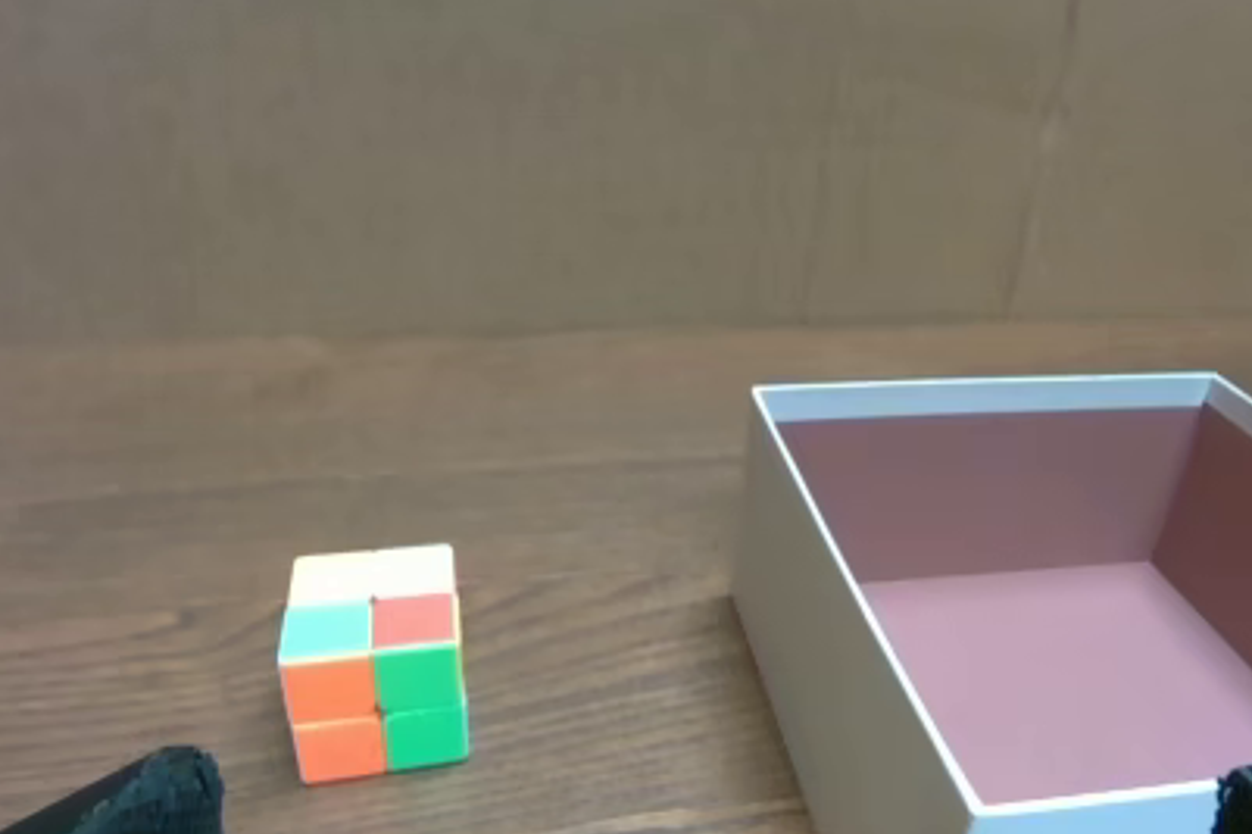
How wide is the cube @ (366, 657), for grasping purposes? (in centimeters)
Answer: 4.9 centimeters
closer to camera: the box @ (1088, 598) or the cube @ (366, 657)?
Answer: The cube
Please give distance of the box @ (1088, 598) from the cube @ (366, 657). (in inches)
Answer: 11.1 inches
